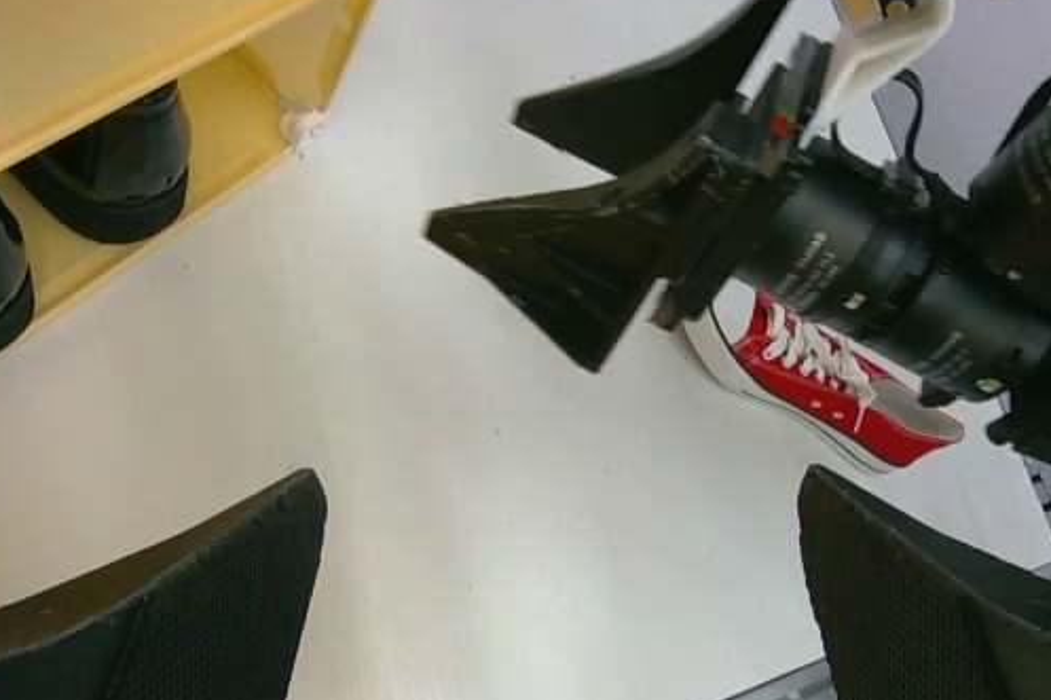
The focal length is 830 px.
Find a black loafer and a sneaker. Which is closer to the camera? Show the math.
Black loafer: pixel (111, 180), depth ≈ 42.0 cm
Sneaker: pixel (772, 356), depth ≈ 62.3 cm
Compare the depths: 42.0 < 62.3
Answer: black loafer
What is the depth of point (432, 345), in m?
0.542
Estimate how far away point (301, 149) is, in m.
0.543
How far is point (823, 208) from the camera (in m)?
0.266
